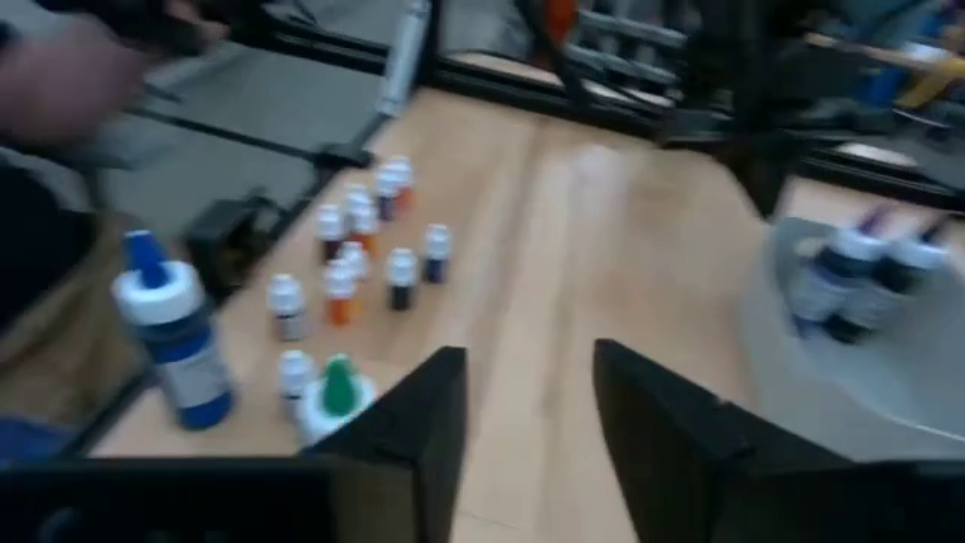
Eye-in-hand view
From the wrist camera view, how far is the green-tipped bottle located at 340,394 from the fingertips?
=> 93 mm
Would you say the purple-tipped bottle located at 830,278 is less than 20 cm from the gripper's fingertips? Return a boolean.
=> False
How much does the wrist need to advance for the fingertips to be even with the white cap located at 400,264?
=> 214 mm
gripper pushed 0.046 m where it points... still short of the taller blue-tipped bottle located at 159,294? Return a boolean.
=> True
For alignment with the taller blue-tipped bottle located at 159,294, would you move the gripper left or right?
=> Left
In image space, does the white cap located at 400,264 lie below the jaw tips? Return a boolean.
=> False
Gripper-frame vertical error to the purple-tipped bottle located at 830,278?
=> 70 mm down
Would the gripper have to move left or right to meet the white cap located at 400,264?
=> Left
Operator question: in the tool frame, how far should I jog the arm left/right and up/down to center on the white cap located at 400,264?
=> 68 mm left; 53 mm down
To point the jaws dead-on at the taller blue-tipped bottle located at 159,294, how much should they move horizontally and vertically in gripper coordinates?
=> 150 mm left; 25 mm down
